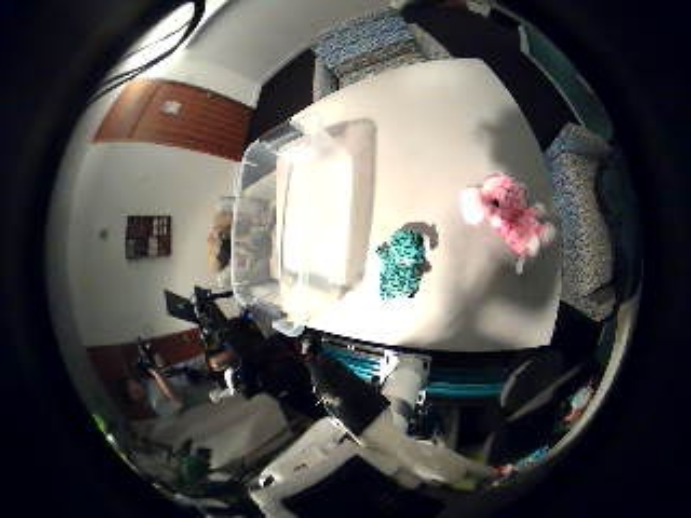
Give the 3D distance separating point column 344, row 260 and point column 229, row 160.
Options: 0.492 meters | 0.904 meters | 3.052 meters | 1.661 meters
3.052 meters
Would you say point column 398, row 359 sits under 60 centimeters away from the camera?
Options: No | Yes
Yes
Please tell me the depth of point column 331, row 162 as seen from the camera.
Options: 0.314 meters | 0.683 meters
0.314 meters
